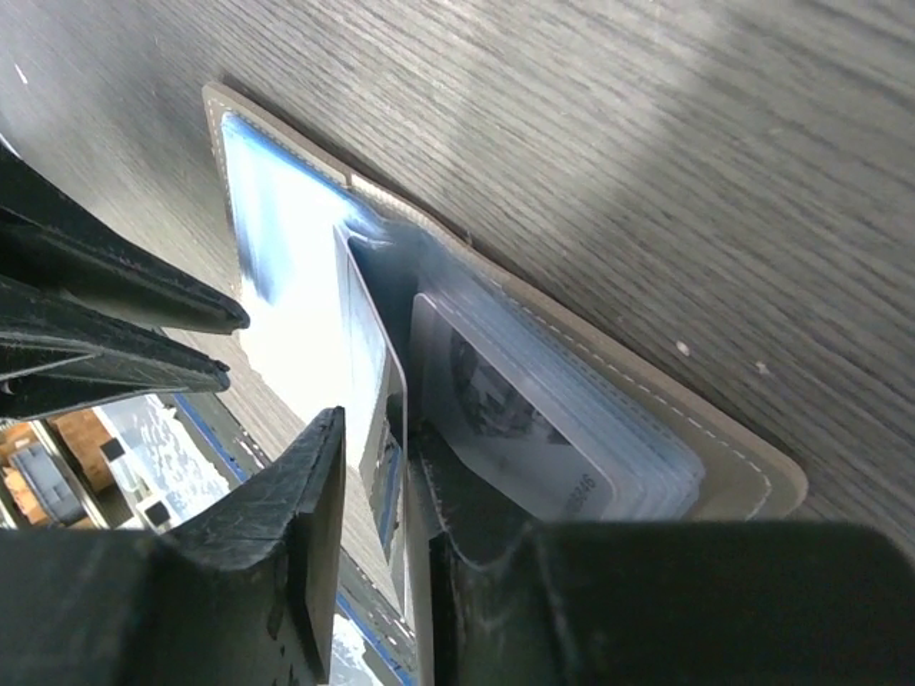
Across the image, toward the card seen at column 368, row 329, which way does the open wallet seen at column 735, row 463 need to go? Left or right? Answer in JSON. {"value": "left"}
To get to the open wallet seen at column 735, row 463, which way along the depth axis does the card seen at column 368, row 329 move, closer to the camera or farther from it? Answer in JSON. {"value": "closer"}
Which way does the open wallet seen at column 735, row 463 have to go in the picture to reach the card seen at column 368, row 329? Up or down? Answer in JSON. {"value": "up"}
